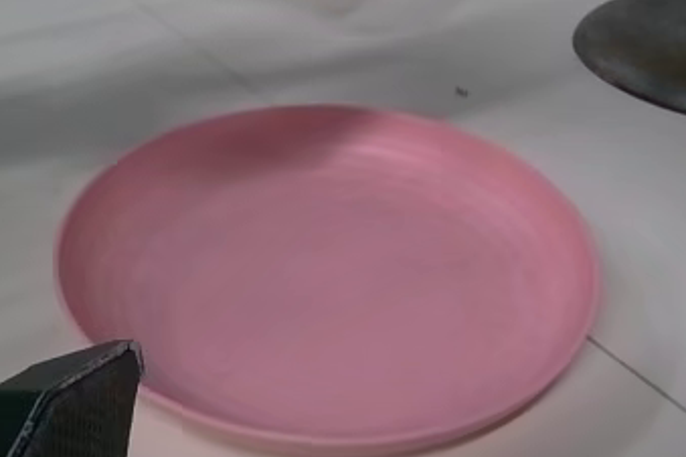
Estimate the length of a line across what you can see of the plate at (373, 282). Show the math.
Physical span ≈ 18.9 cm
Opposite edges: (59, 282), (597, 282)
Span in the image = 597 - 59 = 538 px
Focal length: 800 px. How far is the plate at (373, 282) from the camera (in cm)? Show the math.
Distance from the camera = focal length * physical span / span in the image = 800 * 18.9 / 538 = 28.1 cm
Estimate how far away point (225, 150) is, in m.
0.354
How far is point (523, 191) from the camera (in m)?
0.329
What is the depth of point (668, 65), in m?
0.433
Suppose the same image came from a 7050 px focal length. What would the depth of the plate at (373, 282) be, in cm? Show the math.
Distance from the camera = focal length * physical span / span in the image = 7050 * 18.9 / 538 = 247.7 cm
